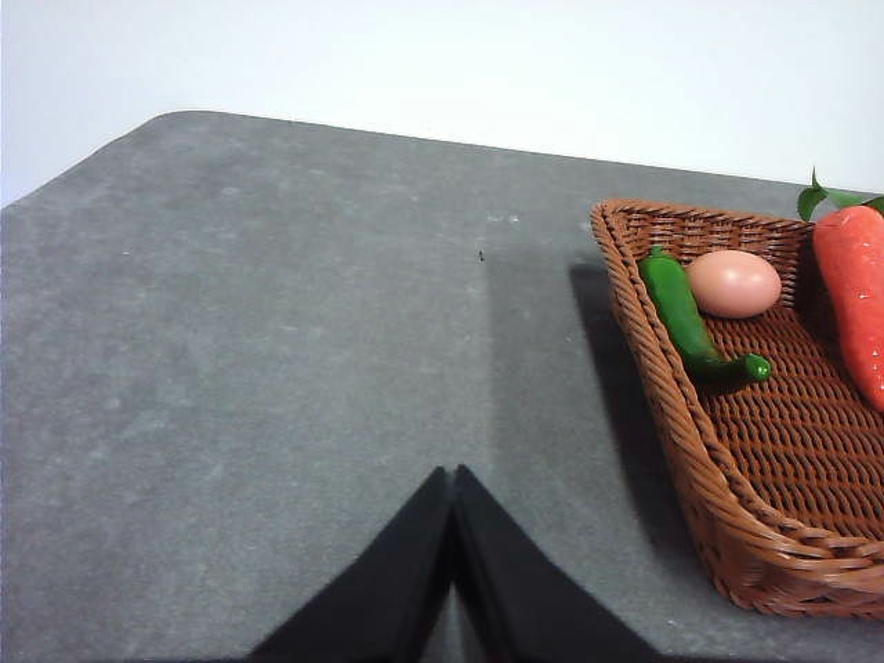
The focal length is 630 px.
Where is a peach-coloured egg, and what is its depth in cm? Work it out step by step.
Pixel: (734, 282)
Edge pixels: (734, 250), (734, 318)
Apparent size = 318 − 250 = 68 px
Real size ≈ 4.3 cm
Distance = focal length × real size ÷ apparent size = 630 × 4.3 ÷ 68 = 39.8 cm
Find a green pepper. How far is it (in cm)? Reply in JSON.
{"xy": [687, 321], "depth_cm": 35.0}
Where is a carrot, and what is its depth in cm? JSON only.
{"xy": [854, 297], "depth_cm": 37.2}
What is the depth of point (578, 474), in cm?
29.4
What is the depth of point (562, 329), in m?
0.40
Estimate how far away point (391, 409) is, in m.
0.32
